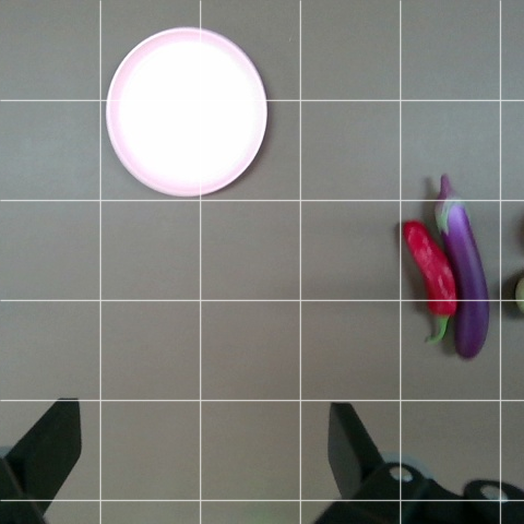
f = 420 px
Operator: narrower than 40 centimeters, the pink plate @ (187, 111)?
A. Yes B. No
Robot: A
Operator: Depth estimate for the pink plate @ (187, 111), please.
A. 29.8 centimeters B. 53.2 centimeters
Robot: B
